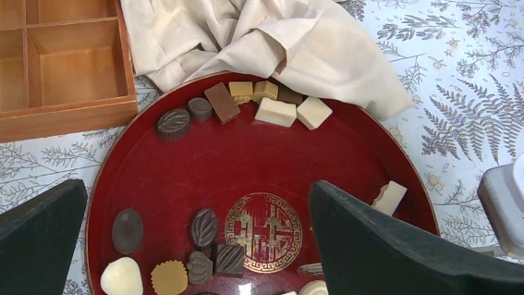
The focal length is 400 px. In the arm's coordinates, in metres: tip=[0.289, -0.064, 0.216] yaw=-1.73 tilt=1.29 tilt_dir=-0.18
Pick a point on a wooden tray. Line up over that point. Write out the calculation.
Wooden tray: pixel (246, 164)
Spot straight below the gripper: (178, 256)
Error right in the picture: about 0.061 m
Error up in the picture: about 0.084 m
Picture right, in the arm's axes = (cos(yaw), sin(yaw)) = (cos(-1.73), sin(-1.73)) = (-0.159, -0.987)
Picture up, in the arm's axes = (-sin(yaw), cos(yaw)) = (0.987, -0.159)
Move = error right * picture right + error up * picture up = 0.061 * (-0.159, -0.987) + 0.084 * (0.987, -0.159) = (0.073, -0.074) m
New position = tip + move = (0.289, -0.064) + (0.073, -0.074) = (0.362, -0.138) m
Distance to move = sqrt(0.073^2 + (-0.074)^2) = 0.104 m
Lined up already (within 0.02 m)? 0.104 >= 0.02, so no
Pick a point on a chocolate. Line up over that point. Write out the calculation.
Chocolate: pixel (127, 228)
Spot straight below the gripper: (178, 256)
Error right in the picture: about -0.042 m
Error up in the picture: about 0.019 m
Picture right, in the arm's axes = (cos(yaw), sin(yaw)) = (cos(-1.73), sin(-1.73)) = (-0.159, -0.987)
Picture up, in the arm's axes = (-sin(yaw), cos(yaw)) = (0.987, -0.159)
Move = error right * picture right + error up * picture up = -0.042 * (-0.159, -0.987) + 0.019 * (0.987, -0.159) = (0.025, 0.038) m
New position = tip + move = (0.289, -0.064) + (0.025, 0.038) = (0.314, -0.026) m
Distance to move = sqrt(0.025^2 + 0.038^2) = 0.045 m
Lined up already (within 0.02 m)? 0.045 >= 0.02, so no
